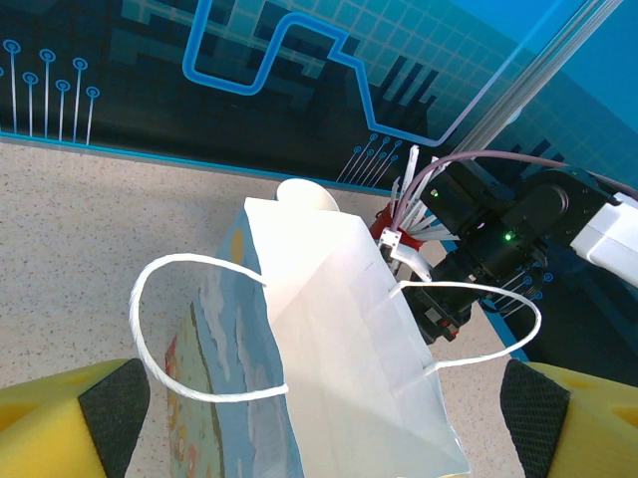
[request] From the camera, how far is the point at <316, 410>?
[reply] 377mm
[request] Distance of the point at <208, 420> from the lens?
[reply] 309mm
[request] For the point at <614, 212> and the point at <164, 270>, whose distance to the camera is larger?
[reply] the point at <164, 270>
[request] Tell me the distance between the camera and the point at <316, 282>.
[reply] 391mm
